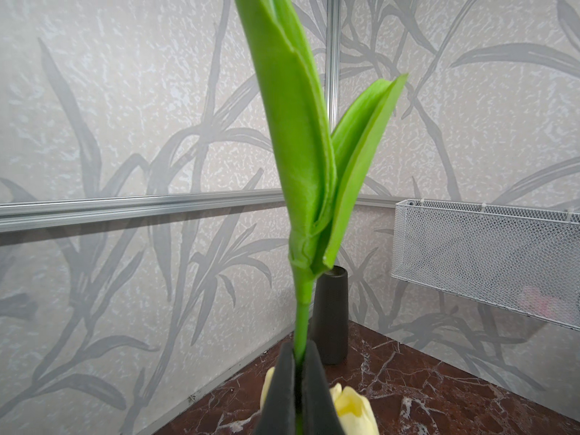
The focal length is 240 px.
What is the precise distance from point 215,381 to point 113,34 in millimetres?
650

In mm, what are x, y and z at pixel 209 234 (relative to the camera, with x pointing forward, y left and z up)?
(541, 174, -34)

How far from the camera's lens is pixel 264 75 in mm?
66

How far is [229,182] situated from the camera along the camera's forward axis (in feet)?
1.841

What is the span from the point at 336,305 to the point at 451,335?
1.129ft

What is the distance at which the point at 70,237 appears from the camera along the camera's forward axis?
0.373 m

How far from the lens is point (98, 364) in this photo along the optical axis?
41.6 centimetres

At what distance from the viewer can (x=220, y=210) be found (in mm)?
554

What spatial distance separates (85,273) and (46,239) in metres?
0.068

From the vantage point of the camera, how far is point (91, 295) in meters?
0.400

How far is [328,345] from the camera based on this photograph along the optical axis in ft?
1.920

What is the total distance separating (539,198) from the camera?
1.618ft

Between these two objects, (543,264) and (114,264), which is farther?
(543,264)

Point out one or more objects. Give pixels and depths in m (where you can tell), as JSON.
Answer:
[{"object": "white wire basket", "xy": [500, 259]}, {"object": "dark cylindrical vase", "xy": [328, 313], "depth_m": 0.575}]

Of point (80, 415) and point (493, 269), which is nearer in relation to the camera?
point (80, 415)

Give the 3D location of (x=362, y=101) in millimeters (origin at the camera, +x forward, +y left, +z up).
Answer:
(79, -24, 36)

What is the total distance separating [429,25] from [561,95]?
1.058ft
